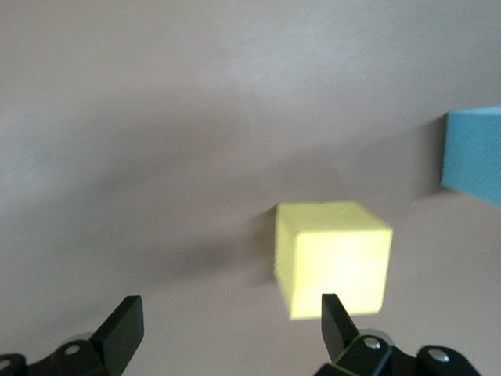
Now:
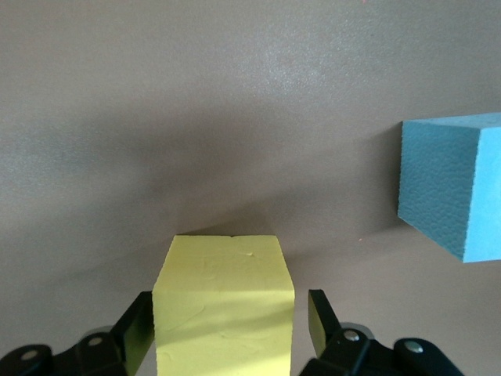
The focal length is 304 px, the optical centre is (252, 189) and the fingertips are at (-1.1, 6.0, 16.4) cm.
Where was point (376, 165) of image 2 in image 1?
[426, 147]
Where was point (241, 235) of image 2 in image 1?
[328, 200]
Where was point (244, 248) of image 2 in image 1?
[338, 208]
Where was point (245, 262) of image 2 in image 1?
[345, 215]
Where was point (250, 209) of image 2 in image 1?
[332, 182]
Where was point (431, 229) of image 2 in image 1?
[474, 189]
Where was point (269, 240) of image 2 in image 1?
[352, 203]
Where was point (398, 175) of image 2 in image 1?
[442, 154]
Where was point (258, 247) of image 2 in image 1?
[347, 207]
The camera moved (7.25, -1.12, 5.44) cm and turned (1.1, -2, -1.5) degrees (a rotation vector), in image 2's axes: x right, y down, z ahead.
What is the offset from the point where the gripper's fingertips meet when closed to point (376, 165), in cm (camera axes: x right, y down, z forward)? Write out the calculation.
Match in image 1: (426, 147)
Lens distortion: small
With the camera's turn undone = (426, 147) rotated by (-1.1, 2, 1.5) degrees = (441, 157)
Disparity in x = 441 - 376 = 65 px
Pixels from centre = 441 - 252 = 189 px
Depth = (focal length * move right - pixels from centre * move ahead) / disparity = (304 * 7.25 - 189 * 5.44) / 65 = (2204 - 1028.16) / 65 = 1175.84 / 65 = 18.1 cm
Right of the camera = (x - centre x) * depth / focal length = (376 - 252) * 18.1 / 304 = 7.4 cm
Down from the camera = (y - centre y) * depth / focal length = (165 - 189) * 18.1 / 304 = -1.4 cm
From the fingertips = (right, down, depth) - fingertips = (7.4, -1.4, 18.1) - (-1.1, 6.0, 16.4) = (8.5, -7.4, 1.7) cm
Is that point where the fingertips would close? no
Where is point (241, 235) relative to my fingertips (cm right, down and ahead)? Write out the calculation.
Match in image 1: (328, 200)
Lens distortion: small
With the camera's turn undone = (328, 200) rotated by (-1.1, 2, 1.5) degrees = (339, 208)
Disparity in x = 339 - 241 = 98 px
Pixels from centre = 339 - 252 = 87 px
Depth = (focal length * move right - pixels from centre * move ahead) / disparity = (304 * 7.25 - 87 * 5.44) / 98 = (2204 - 473.28) / 98 = 1730.72 / 98 = 17.7 cm
Right of the camera = (x - centre x) * depth / focal length = (241 - 252) * 17.7 / 304 = -0.6 cm
Down from the camera = (y - centre y) * depth / focal length = (235 - 189) * 17.7 / 304 = 2.7 cm
From the fingertips = (right, down, depth) - fingertips = (-0.6, 2.7, 17.7) - (-1.1, 6.0, 16.4) = (0.5, -3.3, 1.3) cm
Is that point where the fingertips would close? no
